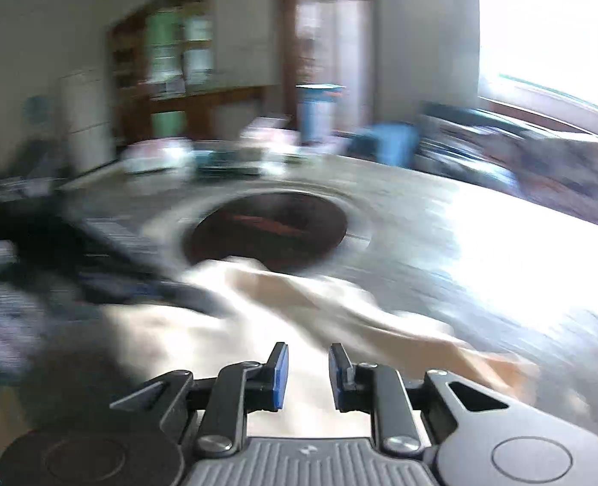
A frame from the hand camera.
(1) Tell me the distance between the camera and the blue cylinder at [319, 110]. Roughly is fine. Reply in plain English.
Solution: It's 338cm away.
(2) Along the viewing direction, how far away is the dark plate at [270, 230]? Roughly is fine. Reply in plain English.
Solution: It's about 40cm away.
(3) I'd like the distance from the camera to the surface at [390, 197]. Roughly is fine. Reply in plain English.
Solution: The camera is 48cm from the surface at [390, 197].
(4) Need the closer of the cream cloth at [266, 303] and the surface at [137, 228] to the camera. Reply in plain English.
Solution: It looks like the cream cloth at [266, 303] is nearer.
(5) Guess how far the surface at [63, 115] is from the lens. Roughly is fine. Reply in plain English.
Solution: That's 304cm.
(6) Depth-wise, how much farther is the surface at [478, 165] than the surface at [264, 169]? Roughly is fine. Reply in plain English.
Solution: It's 93cm deeper.
(7) If you stretched a string from the dark plate at [270, 230] straight to the surface at [137, 228], how long would it be? Roughly is fine. Reply in plain English.
Solution: Estimated: 20cm.
